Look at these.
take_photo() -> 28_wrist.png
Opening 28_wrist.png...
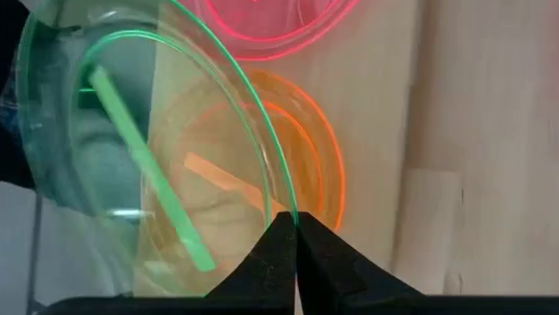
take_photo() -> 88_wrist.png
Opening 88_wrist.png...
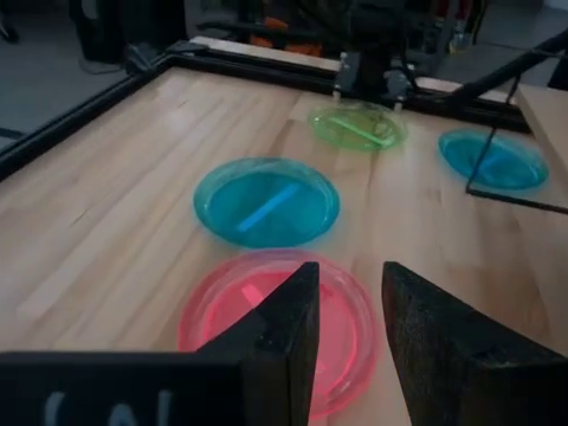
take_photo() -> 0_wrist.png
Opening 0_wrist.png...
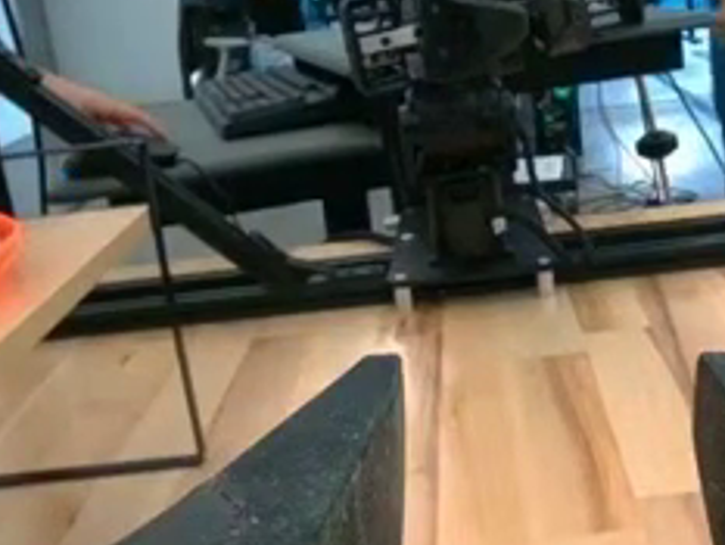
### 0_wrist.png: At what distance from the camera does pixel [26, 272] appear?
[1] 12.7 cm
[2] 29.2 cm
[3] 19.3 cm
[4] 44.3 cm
[4]

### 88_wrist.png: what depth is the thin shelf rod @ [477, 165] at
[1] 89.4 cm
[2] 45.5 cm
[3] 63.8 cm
[2]

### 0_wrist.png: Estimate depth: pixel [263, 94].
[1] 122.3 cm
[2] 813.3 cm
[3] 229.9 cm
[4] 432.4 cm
[1]

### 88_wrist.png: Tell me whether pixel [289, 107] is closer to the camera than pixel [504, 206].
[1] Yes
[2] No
[2]

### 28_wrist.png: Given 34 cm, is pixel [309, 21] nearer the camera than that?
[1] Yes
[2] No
[1]

